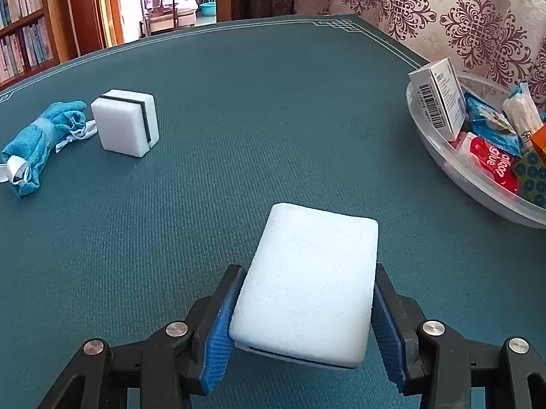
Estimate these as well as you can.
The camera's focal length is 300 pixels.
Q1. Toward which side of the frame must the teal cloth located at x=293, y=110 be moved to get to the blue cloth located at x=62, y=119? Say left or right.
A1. left

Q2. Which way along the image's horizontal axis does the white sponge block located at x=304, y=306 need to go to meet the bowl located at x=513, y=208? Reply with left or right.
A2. right

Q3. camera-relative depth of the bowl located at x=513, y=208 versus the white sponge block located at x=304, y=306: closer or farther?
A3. farther

